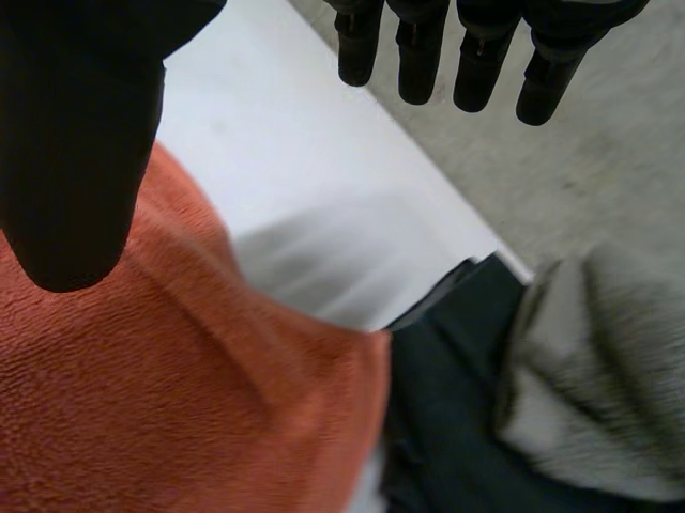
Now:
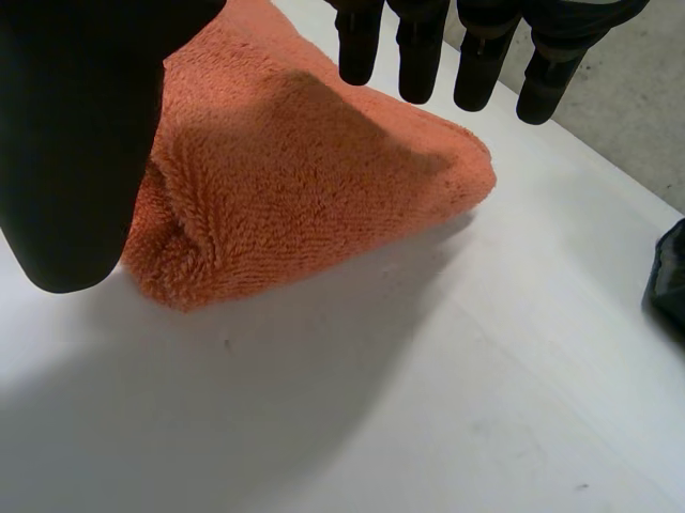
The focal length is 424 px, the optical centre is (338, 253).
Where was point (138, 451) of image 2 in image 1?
out of view
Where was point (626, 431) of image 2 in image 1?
out of view
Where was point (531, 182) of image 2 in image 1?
[296, 194]
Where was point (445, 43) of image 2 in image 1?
[314, 32]
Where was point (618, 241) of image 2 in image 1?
[381, 274]
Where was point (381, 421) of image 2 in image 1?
out of view
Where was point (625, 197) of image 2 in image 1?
[442, 226]
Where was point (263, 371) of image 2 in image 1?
out of view
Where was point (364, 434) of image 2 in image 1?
out of view
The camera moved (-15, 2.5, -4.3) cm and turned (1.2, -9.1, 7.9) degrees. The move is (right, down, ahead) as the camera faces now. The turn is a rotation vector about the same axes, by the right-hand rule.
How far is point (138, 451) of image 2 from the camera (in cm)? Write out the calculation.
Match in image 1: out of view, so can't triangulate
Depth ≈ 10.0 cm
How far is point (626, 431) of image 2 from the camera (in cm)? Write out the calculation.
Match in image 1: out of view, so can't triangulate
Depth ≈ 18.4 cm
